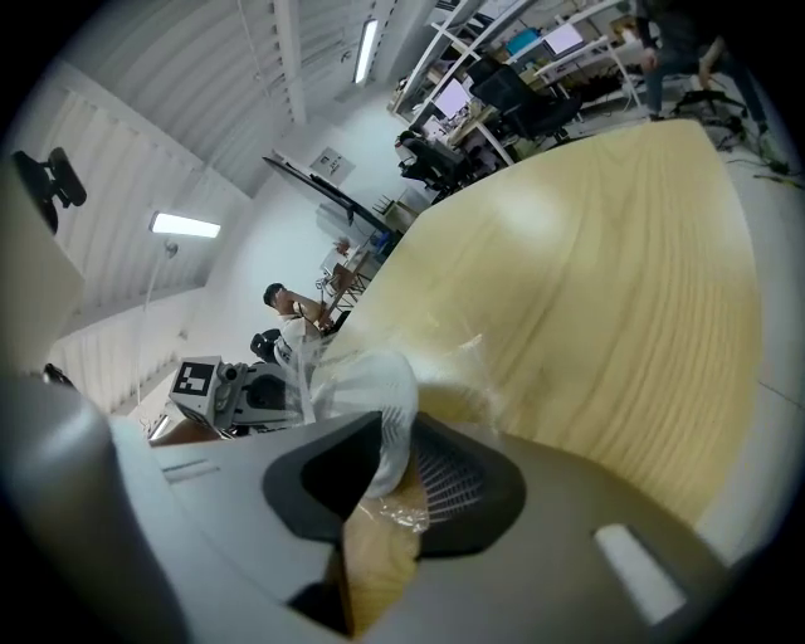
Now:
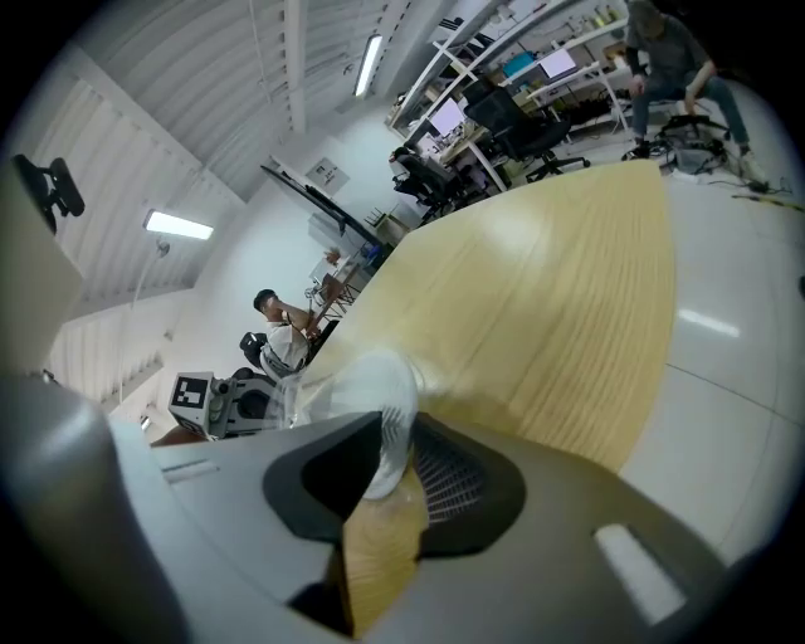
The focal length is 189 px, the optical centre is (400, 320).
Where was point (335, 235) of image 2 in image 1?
[343, 225]
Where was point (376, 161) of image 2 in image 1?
[381, 148]
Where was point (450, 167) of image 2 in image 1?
[459, 149]
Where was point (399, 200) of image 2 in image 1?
[407, 186]
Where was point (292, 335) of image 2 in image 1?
[305, 327]
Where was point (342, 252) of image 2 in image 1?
[352, 241]
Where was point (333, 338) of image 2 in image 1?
[345, 330]
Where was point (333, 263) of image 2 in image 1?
[343, 253]
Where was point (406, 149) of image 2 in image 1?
[412, 132]
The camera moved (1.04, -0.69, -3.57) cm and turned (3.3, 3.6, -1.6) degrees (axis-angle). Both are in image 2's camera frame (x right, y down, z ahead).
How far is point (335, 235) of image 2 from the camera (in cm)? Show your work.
Same point in image 1: (343, 225)
Lens distortion: small
Corrected for the turn = (343, 225) rotated by (-3.3, -3.6, 1.6) degrees = (334, 235)
Shift in x = 334 - 335 = -1 px, too small to triangulate
Depth by eye ~ 233.6 cm
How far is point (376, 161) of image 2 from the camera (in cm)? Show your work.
Same point in image 1: (381, 148)
Lens distortion: too large to triangulate
Depth by eye ~ 275.4 cm
